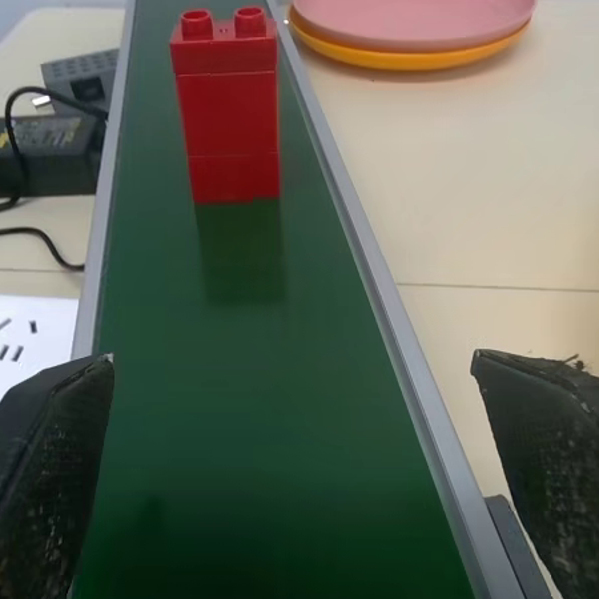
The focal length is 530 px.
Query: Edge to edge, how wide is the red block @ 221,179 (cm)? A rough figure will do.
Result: 2 centimetres.
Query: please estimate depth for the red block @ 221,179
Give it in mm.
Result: 198 millimetres.
